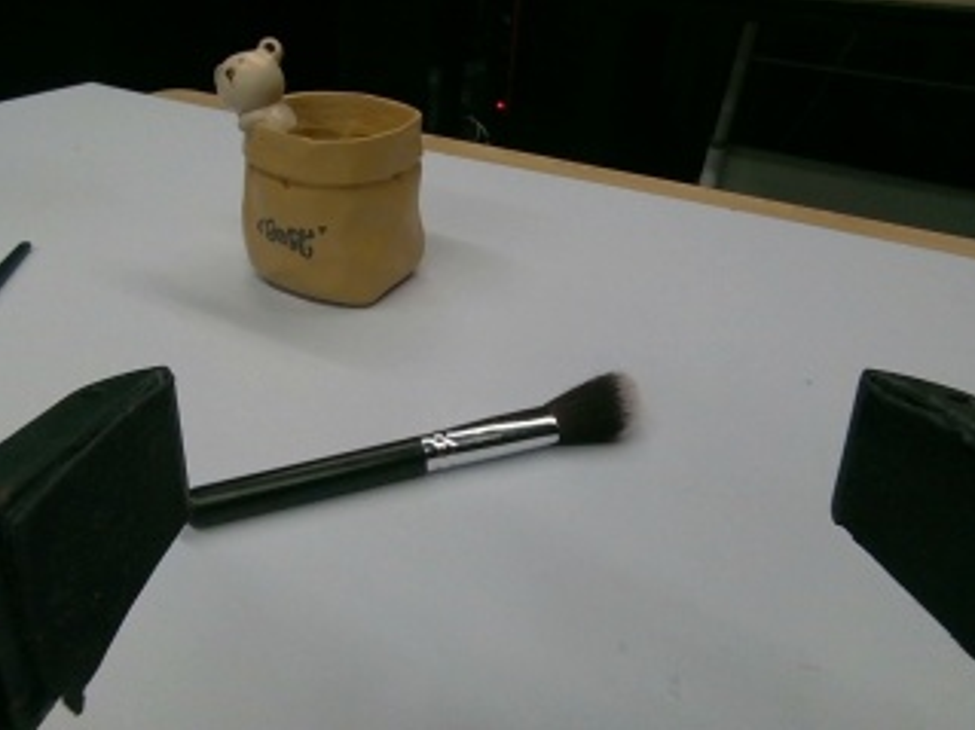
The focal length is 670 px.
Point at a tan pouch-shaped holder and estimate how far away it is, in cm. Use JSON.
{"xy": [334, 172], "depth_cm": 26.5}
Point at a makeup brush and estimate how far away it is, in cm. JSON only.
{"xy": [582, 416], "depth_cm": 22.1}
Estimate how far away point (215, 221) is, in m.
0.382
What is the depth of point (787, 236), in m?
0.376
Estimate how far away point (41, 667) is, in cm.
6.1
